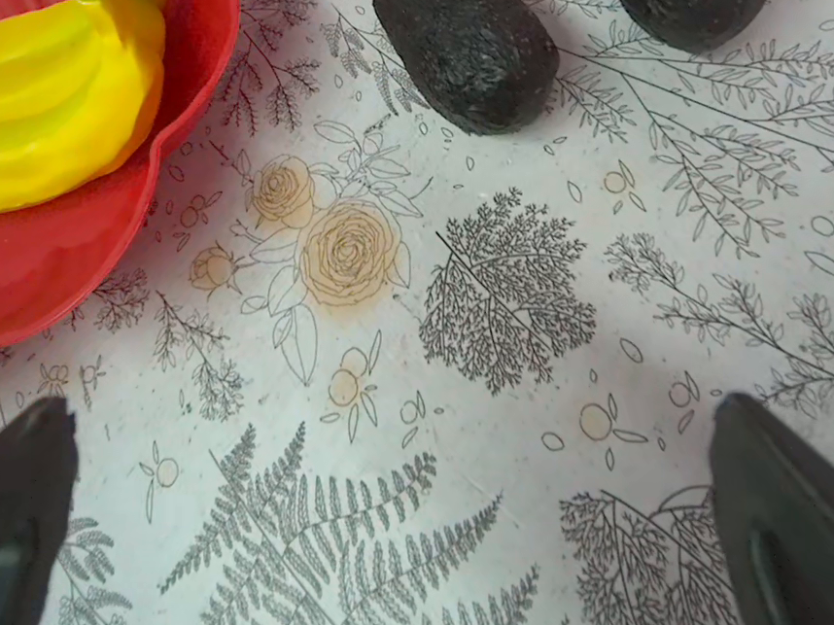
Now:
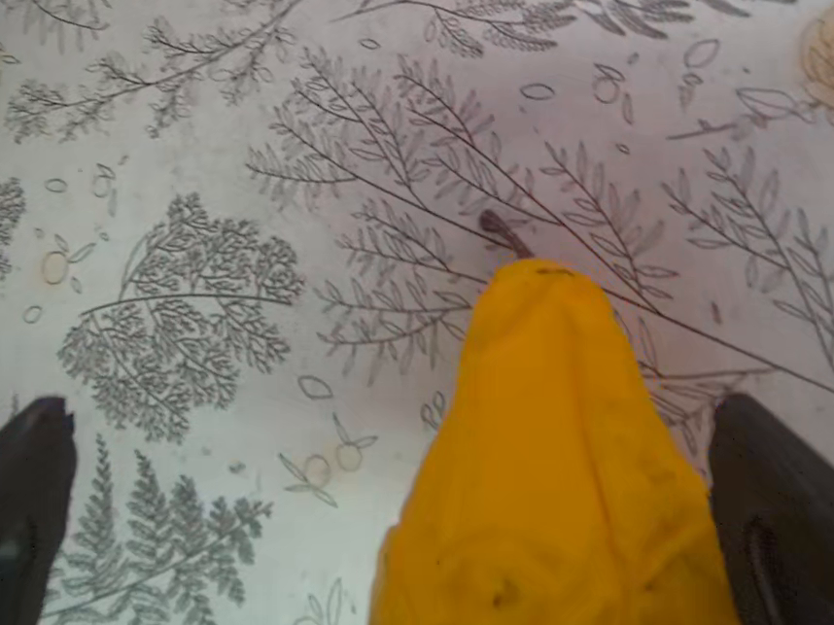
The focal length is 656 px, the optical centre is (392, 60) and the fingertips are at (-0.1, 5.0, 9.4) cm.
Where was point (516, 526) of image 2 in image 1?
out of view
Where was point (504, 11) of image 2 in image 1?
out of view
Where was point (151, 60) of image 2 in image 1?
[793, 329]
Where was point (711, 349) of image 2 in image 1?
out of view
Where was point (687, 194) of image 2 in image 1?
out of view
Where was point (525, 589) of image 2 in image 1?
out of view
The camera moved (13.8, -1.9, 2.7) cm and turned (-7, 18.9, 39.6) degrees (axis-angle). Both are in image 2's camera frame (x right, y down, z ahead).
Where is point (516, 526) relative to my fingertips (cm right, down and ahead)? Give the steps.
Same point in image 1: out of view, so can't triangulate
Depth ≈ 9.2 cm
Right of the camera ≈ 1.7 cm
Down from the camera ≈ 6.1 cm
From the fingertips = (right, down, depth) - fingertips = (1.7, 6.1, 9.2) - (-0.1, 5.0, 9.4) = (1.8, 1.1, -0.2) cm
Between the fingers? yes
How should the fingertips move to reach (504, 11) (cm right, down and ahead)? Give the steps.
Same point in image 1: out of view, so can't triangulate
Depth ≈ 17.3 cm
Right of the camera = (x - centre x) * depth / focal length = (504 - 392) * 17.3 / 656 = 3.0 cm
Down from the camera = (y - centre y) * depth / focal length = (11 - 60) * 17.3 / 656 = -1.3 cm
From the fingertips = (right, down, depth) - fingertips = (3.0, -1.3, 17.3) - (-0.1, 5.0, 9.4) = (3.1, -6.3, 7.9) cm
Between the fingers? no
